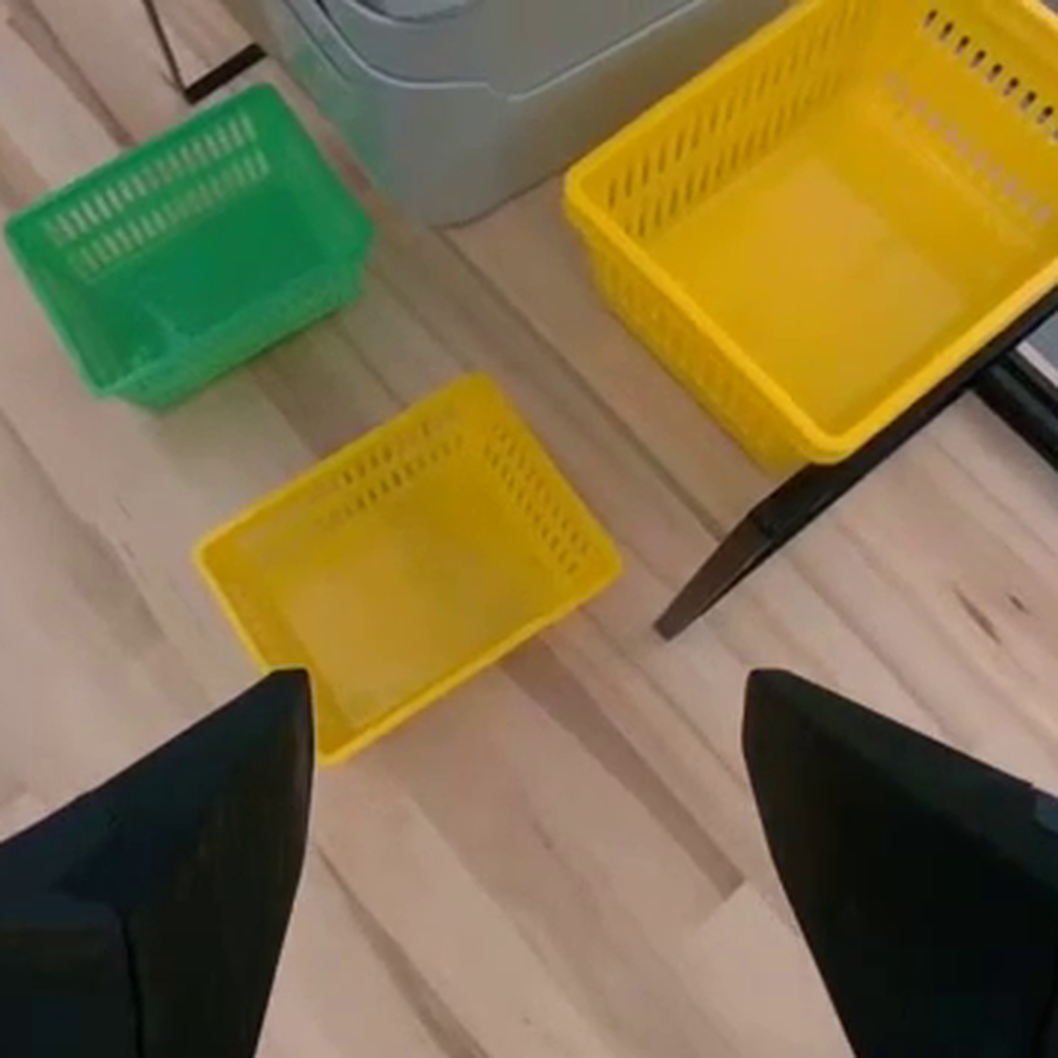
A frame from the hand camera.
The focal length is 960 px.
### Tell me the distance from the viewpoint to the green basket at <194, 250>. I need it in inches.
20.5 inches.

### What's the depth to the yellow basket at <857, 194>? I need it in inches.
13.5 inches.

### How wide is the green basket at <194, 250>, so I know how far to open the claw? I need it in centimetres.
15.5 centimetres.

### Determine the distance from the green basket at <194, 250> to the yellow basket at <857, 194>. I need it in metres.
0.337 metres.

